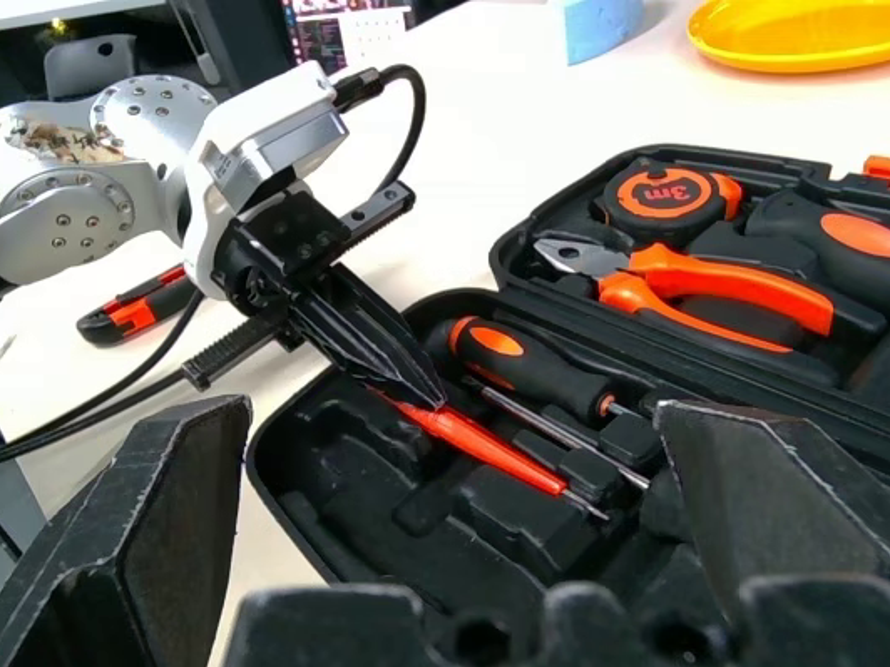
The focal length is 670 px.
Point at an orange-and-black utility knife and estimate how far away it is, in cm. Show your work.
Position in the image: (138, 310)
Endpoints: (127, 290), (146, 328)
Size in pixels = √((146 − 127)² + (328 − 290)²) = 42 px
Actual size ≈ 2.7 cm
Depth = focal length × actual size / size in pixels = 670 × 2.7 / 42 = 43.1 cm
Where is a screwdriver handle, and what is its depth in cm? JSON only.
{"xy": [497, 351], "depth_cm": 27.3}
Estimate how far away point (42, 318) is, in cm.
47.1
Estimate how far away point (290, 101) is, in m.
0.217
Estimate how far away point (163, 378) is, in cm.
35.8
